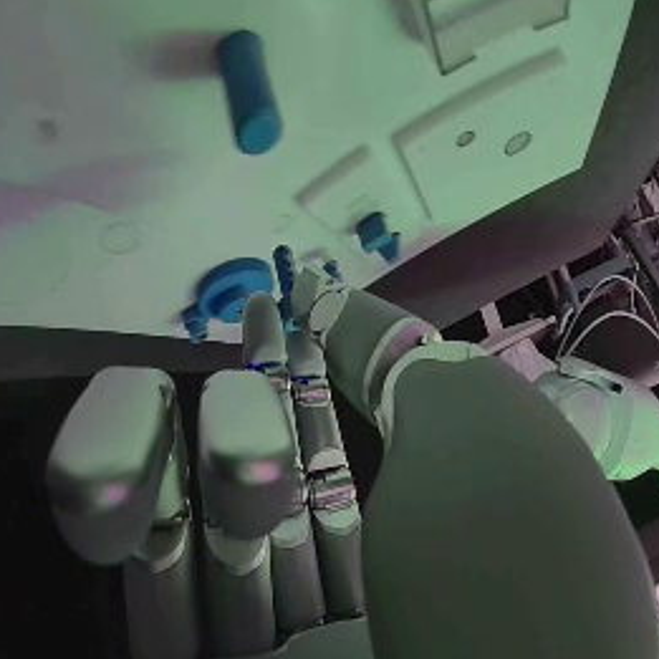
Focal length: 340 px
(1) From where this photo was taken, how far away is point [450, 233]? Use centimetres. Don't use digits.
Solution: thirty-three centimetres
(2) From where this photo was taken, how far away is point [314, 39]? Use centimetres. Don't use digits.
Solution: thirteen centimetres
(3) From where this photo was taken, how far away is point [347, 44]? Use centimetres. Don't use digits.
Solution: fourteen centimetres
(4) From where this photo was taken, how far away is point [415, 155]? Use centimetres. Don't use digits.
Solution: twenty-one centimetres
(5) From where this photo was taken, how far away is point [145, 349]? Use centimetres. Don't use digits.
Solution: twenty-nine centimetres
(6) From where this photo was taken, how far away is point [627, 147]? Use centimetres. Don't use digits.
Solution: twenty-six centimetres
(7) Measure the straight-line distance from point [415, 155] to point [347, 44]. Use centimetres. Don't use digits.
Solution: eight centimetres
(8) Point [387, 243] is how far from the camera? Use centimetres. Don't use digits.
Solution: twenty-seven centimetres
